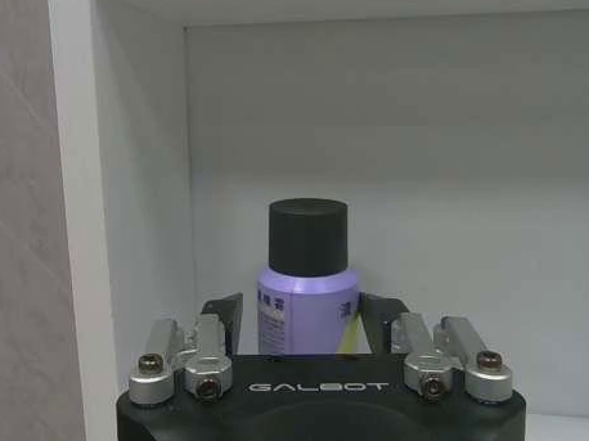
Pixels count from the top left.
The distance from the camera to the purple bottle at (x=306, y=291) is 0.206 m.
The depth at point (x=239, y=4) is 0.210 m.
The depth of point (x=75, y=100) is 0.187 m.
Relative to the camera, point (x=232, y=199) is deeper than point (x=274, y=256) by 0.074 m.
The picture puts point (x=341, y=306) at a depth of 0.211 m.
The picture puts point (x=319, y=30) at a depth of 0.258 m.
